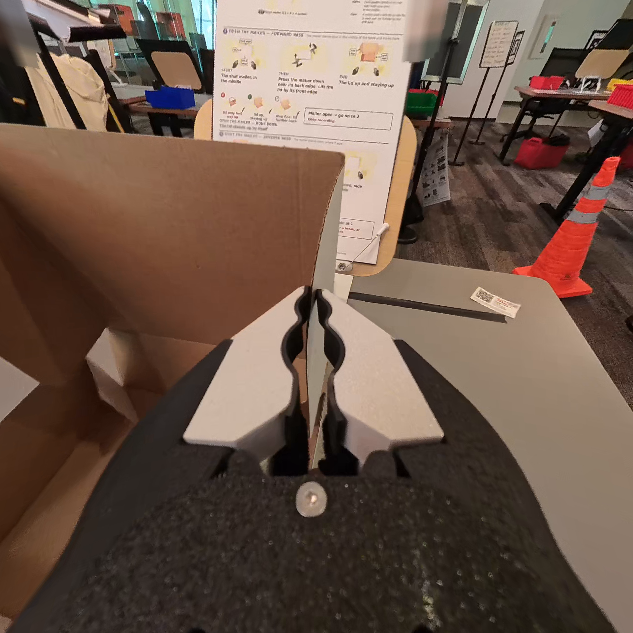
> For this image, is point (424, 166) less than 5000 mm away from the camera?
Yes
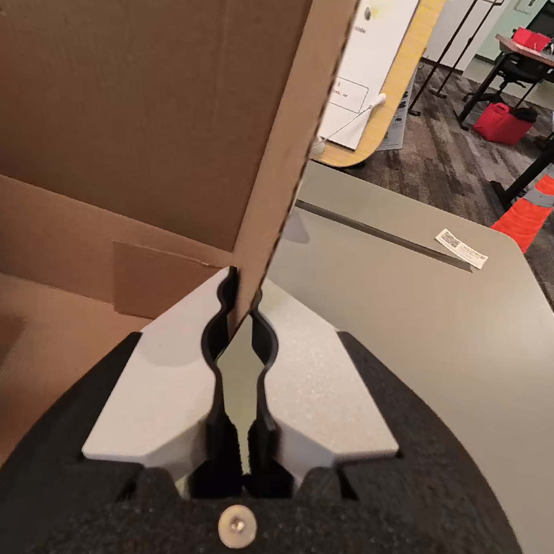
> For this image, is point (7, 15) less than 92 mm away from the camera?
No
